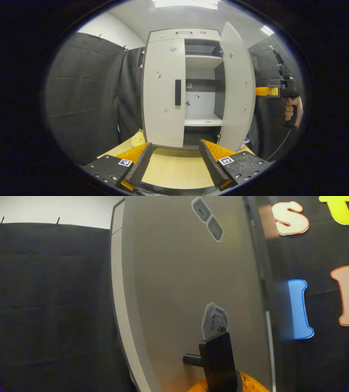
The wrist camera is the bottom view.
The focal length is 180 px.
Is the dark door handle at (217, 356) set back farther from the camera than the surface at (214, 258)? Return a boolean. False
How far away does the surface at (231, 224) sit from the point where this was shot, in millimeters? Approximately 220 mm.
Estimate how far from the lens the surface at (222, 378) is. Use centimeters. Approximately 11 cm.
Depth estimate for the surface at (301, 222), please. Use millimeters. Approximately 615 mm.
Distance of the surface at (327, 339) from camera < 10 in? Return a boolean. False
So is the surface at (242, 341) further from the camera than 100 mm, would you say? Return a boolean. True
